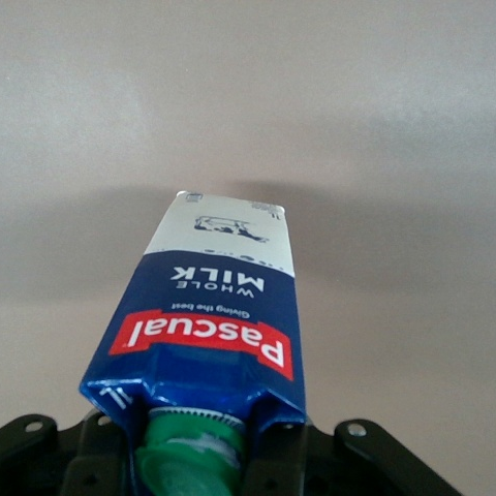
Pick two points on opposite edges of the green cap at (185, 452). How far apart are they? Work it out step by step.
Real size ≈ 2.9 cm
Endpoints: (135, 452), (243, 452)
Size in the image = 243 − 135 = 108 px
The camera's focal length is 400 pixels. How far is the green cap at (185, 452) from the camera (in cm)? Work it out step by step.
Distance from the camera = focal length × real size / size in the image = 400 × 2.9 / 108 = 10.7 cm
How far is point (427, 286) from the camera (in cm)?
40.6
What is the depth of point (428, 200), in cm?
38.0
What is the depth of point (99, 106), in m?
0.35
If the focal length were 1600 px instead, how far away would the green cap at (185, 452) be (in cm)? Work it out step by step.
Distance from the camera = focal length × real size / size in the image = 1600 × 2.9 / 108 = 43.0 cm
